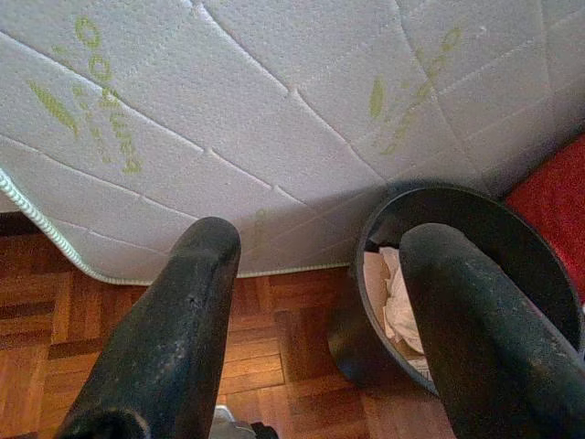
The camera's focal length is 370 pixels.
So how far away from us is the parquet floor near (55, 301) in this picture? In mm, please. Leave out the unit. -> 646
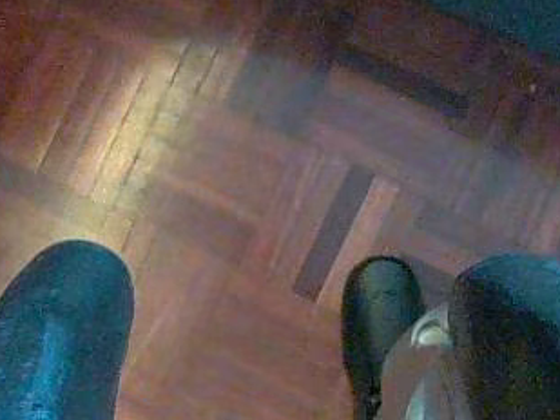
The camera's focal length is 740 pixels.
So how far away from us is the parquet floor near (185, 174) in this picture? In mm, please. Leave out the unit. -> 652
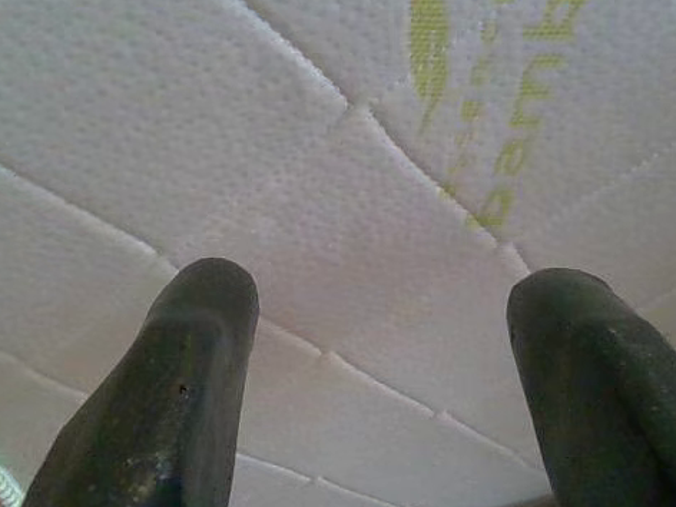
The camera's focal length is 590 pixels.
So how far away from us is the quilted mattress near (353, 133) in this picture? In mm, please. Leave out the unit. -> 208
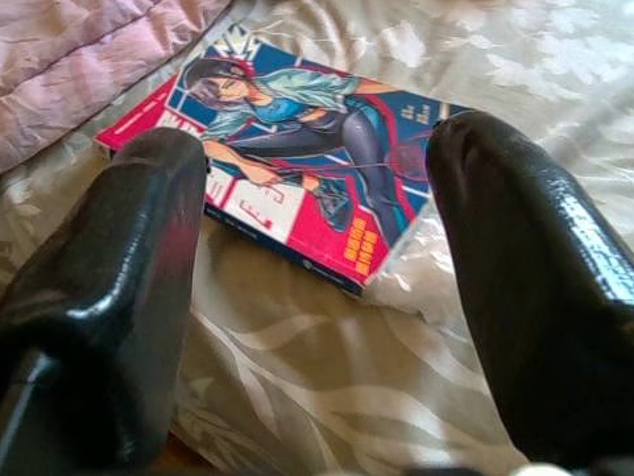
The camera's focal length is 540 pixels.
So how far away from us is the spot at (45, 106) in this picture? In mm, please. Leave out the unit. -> 356
